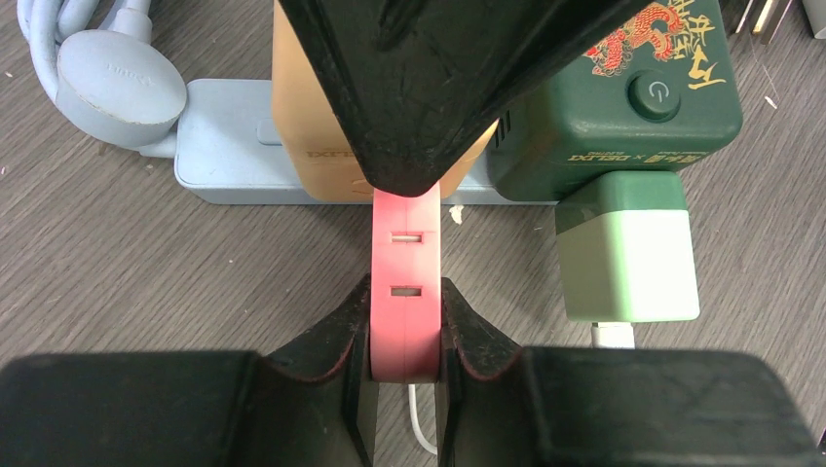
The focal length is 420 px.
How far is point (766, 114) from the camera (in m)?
0.221
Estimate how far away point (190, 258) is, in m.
0.168
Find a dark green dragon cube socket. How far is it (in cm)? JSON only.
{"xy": [635, 111], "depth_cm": 11.0}
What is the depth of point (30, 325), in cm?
15.6
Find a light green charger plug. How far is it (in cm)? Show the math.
Position in the image: (623, 233)
Endpoints: (616, 171), (633, 322)
Size in the image = sqrt((633 - 616)^2 + (322 - 171)^2) = 152 px
True size: about 4.3 cm
Distance = focal length * true size / size in the image = 420 * 4.3 / 152 = 11.9 cm
